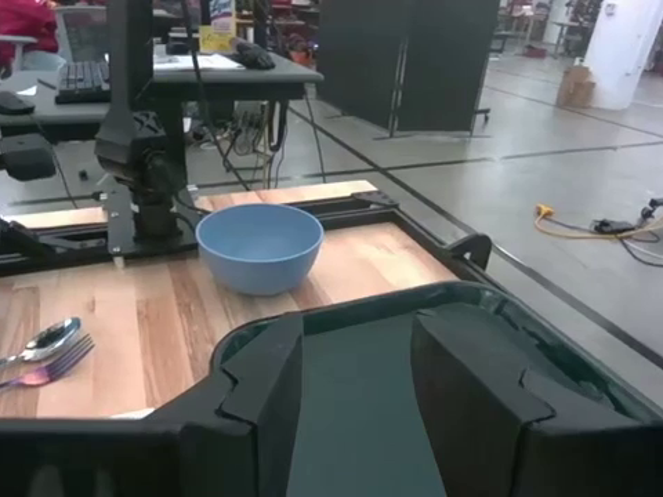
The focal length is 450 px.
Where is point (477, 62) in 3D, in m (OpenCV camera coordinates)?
(1.293, -1.655, 4.034)

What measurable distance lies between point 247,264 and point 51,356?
20.9 centimetres

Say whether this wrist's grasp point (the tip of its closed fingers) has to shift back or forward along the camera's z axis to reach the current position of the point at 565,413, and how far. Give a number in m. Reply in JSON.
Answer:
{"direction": "back", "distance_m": 0.049}

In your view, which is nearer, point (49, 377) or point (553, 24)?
point (49, 377)

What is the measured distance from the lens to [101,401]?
0.383 metres

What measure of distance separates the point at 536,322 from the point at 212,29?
3.677 ft

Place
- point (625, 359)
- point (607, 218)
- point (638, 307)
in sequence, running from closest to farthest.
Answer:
point (625, 359) < point (638, 307) < point (607, 218)

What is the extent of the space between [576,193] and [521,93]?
9.577 feet

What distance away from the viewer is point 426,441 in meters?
0.375

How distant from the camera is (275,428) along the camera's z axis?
2.78 inches

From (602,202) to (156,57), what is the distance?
10.267 feet

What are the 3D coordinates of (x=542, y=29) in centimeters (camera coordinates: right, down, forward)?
(260.8, -271.7, 563.4)

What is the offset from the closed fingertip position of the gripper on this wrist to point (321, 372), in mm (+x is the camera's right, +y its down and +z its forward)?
(-17, 100, 323)

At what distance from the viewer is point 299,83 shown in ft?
3.741

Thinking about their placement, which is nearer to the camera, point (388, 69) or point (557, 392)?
point (557, 392)

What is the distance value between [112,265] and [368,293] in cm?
33.0

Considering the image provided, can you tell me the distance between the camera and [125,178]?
0.543m

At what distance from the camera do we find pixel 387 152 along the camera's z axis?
12.533 feet

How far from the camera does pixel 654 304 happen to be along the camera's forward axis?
2188mm

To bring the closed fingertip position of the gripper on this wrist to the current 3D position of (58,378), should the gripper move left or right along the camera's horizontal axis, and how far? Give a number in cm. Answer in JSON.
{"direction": "left", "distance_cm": 25.7}

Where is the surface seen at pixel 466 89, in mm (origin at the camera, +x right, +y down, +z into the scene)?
(1226, -1458, 4141)

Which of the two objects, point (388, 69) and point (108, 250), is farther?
point (388, 69)

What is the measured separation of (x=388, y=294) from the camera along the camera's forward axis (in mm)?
518

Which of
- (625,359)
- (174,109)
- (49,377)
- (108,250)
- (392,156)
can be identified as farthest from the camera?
(392,156)

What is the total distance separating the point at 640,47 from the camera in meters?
4.706

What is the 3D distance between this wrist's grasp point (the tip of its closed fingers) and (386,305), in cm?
41.1

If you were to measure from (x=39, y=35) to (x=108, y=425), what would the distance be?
329.6 cm
